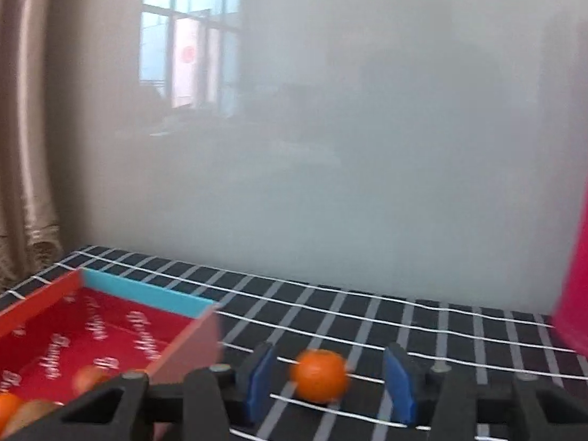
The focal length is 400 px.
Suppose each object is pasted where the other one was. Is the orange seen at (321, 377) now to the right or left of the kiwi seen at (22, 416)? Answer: left
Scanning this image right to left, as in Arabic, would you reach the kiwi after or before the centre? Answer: after
